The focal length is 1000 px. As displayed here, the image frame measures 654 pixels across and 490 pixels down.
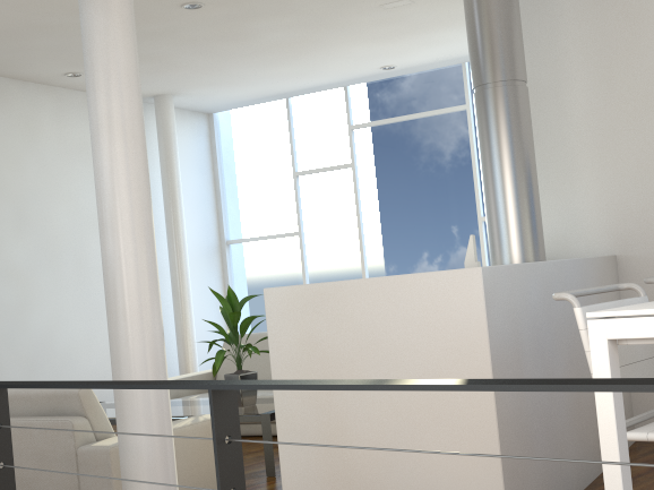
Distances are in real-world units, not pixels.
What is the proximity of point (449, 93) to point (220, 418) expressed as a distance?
650 centimetres

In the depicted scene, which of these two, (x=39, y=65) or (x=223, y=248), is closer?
(x=39, y=65)

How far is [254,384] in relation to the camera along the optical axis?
4.51 ft

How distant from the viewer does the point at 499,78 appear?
396 centimetres

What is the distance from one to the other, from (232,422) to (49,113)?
589cm

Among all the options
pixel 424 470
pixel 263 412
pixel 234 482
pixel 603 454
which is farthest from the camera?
pixel 263 412

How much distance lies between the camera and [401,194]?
7883 mm

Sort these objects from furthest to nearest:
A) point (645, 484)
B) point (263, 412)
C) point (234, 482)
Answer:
1. point (263, 412)
2. point (645, 484)
3. point (234, 482)

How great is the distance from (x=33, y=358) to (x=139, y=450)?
4200 millimetres

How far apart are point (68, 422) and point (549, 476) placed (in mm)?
1689

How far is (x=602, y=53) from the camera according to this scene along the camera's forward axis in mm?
4573

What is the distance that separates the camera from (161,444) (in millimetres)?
2652

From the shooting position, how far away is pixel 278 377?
10.7 feet

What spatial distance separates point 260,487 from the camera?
14.1 feet

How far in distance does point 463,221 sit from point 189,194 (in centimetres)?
229

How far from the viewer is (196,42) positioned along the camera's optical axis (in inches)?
244

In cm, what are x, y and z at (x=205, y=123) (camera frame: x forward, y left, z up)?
(862, 105, 104)

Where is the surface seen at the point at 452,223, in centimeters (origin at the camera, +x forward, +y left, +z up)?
(769, -96, 16)

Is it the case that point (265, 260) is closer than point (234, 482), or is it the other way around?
point (234, 482)

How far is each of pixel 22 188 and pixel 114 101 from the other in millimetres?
4235

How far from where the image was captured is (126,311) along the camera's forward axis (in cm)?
265

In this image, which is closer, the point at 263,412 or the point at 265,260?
the point at 263,412

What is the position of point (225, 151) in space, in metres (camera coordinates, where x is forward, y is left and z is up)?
(8.65, 0.87, 0.81)
